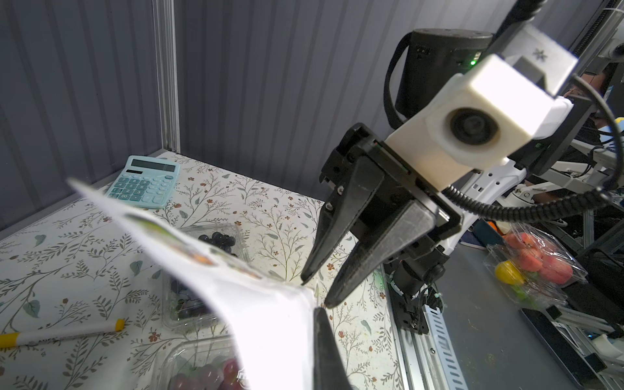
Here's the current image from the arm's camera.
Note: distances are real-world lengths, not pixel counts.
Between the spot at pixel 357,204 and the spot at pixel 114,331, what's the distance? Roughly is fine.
Just about 39 cm.

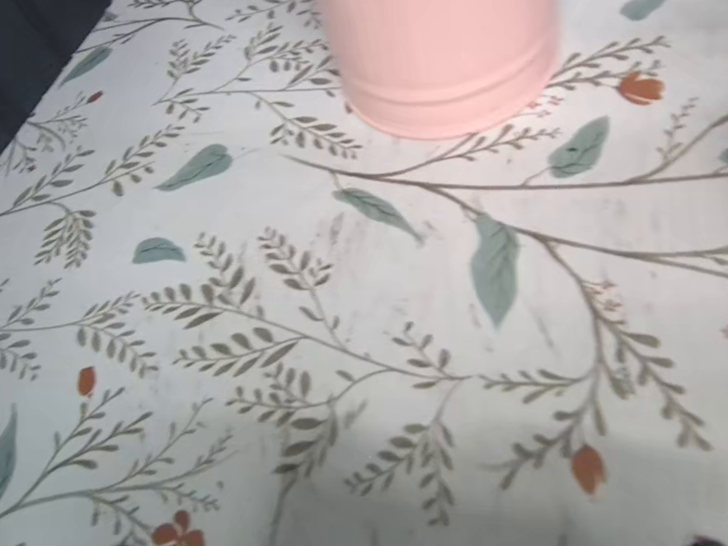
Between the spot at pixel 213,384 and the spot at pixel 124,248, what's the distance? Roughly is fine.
Just about 7 cm.

